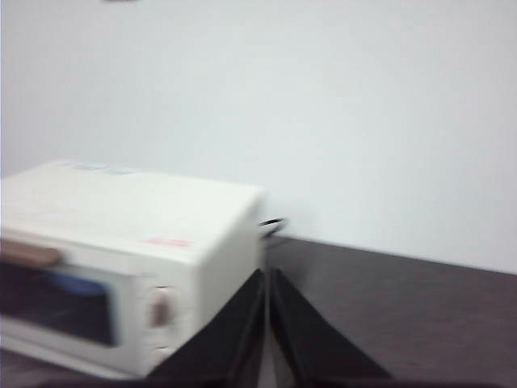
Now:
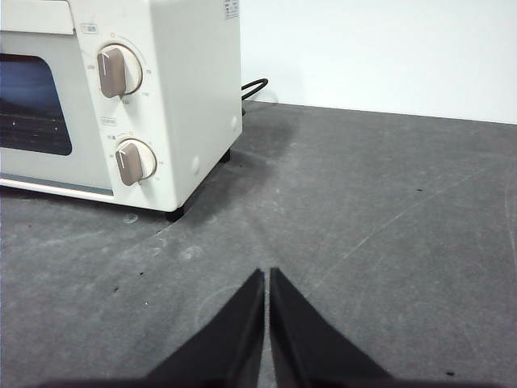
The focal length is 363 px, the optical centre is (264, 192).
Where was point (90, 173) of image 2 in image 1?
[129, 364]
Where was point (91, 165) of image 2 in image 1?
[131, 359]
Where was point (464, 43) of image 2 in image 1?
[461, 203]
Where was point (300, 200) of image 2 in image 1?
hidden
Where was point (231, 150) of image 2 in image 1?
hidden
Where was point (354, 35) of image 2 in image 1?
[361, 188]
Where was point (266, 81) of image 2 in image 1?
[286, 220]
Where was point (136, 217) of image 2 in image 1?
out of view
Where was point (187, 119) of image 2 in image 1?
hidden
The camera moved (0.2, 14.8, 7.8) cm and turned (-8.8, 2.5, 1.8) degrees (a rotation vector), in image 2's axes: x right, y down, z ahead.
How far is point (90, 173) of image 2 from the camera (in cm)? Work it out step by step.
Match in image 1: (129, 364)
Lens distortion: small
With the camera's turn undone = (129, 364) rotated by (8.8, -2.5, -1.8) degrees = (124, 306)
Shift in y = 306 - 173 = 133 px
Pixels from centre = 306 - 192 = 114 px
Depth = (focal length · move down - pixels from centre · move ahead) / shift = (363 · 14.8 - 114 · 7.8) / 133 = (5372.4 - 889.2) / 133 = 4483.2 / 133 = 33.7 cm
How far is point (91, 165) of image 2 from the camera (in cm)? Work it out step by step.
Match in image 1: (131, 359)
Lens distortion: small
With the camera's turn undone = (131, 359) rotated by (8.8, -2.5, -1.8) degrees = (125, 302)
Shift in y = 302 - 165 = 137 px
Pixels from centre = 302 - 192 = 110 px
Depth = (focal length · move down - pixels from centre · move ahead) / shift = (363 · 14.8 - 110 · 7.8) / 137 = (5372.4 - 858) / 137 = 4514.4 / 137 = 33.0 cm
